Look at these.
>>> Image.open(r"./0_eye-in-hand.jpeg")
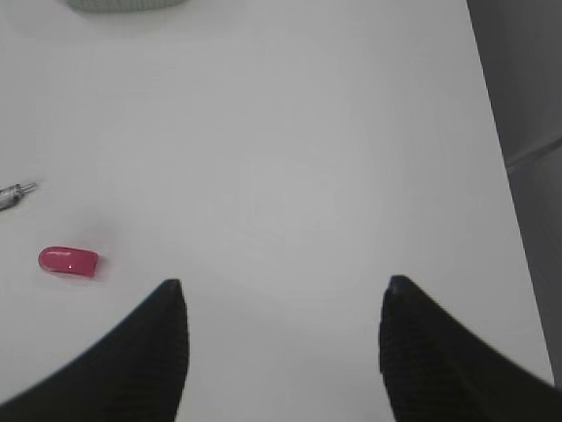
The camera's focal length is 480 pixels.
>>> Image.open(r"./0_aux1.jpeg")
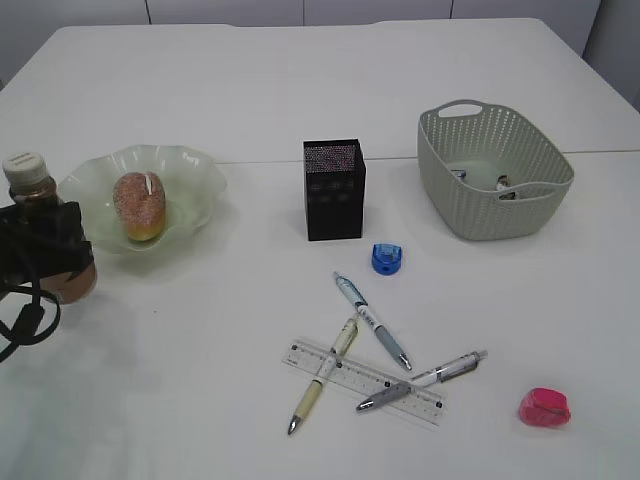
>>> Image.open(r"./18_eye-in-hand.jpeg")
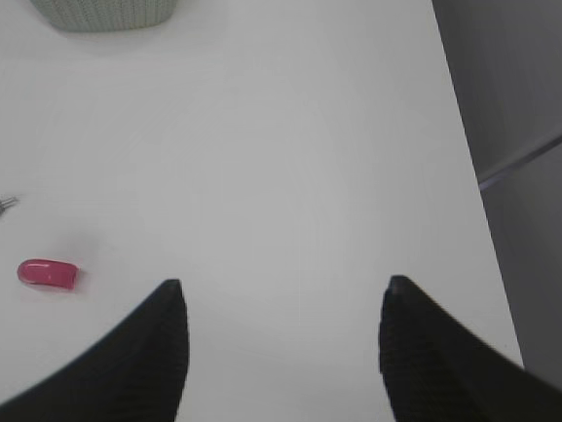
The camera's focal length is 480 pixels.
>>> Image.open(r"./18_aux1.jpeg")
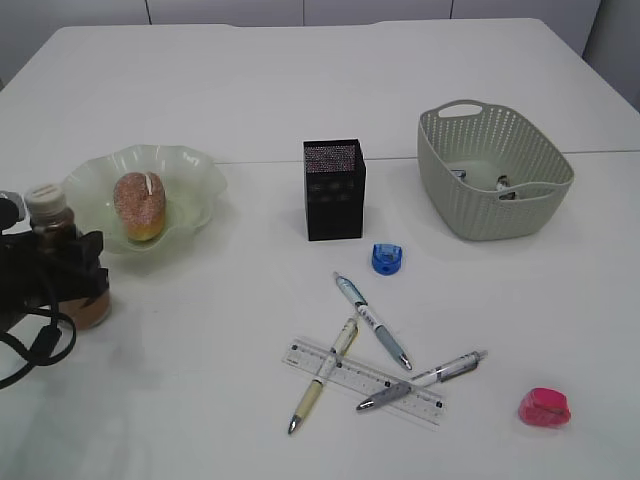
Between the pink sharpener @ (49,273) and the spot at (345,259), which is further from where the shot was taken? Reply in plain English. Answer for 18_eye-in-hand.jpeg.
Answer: As for the spot at (345,259) and the pink sharpener @ (49,273), the farther away is the spot at (345,259).
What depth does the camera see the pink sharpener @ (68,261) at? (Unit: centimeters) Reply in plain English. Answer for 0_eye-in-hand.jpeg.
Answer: The pink sharpener @ (68,261) sits 35.7 cm from the camera.
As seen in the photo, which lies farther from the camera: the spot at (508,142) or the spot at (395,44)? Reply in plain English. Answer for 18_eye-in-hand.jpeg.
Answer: Given the spot at (508,142) and the spot at (395,44), the farther one from the lens is the spot at (508,142).
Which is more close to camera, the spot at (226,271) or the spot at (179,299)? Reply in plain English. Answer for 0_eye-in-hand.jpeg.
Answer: Of the spot at (179,299) and the spot at (226,271), the one nearer the lens is the spot at (179,299).
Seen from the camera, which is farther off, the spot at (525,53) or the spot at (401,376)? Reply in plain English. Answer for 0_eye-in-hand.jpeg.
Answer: Between the spot at (525,53) and the spot at (401,376), the more distant from the lens is the spot at (525,53).
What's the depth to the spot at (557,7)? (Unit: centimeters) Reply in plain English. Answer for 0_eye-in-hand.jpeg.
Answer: The spot at (557,7) lies at roughly 57.9 cm from the camera.
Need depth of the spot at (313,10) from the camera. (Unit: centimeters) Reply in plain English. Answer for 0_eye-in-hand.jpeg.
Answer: From the lens, the spot at (313,10) is about 48.6 cm away.
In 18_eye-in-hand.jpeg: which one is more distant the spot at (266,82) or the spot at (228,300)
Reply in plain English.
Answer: Between the spot at (266,82) and the spot at (228,300), the greater distance from the camera belongs to the spot at (266,82).
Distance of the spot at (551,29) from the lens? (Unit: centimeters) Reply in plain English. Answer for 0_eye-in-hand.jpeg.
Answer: The spot at (551,29) has a depth from the camera of 59.3 cm.
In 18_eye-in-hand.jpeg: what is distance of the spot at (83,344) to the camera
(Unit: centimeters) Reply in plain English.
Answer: The spot at (83,344) is at a depth of 38.5 cm.
